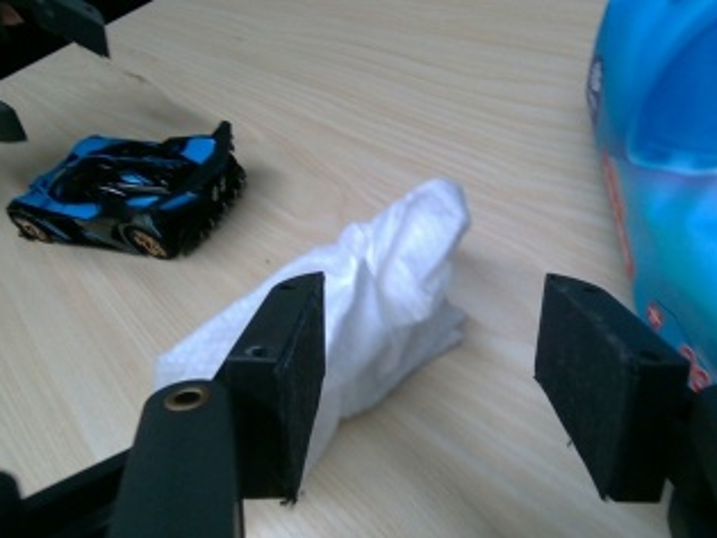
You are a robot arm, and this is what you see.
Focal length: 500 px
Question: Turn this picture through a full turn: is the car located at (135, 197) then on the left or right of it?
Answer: left

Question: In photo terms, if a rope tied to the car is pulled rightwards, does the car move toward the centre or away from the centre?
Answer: toward the centre

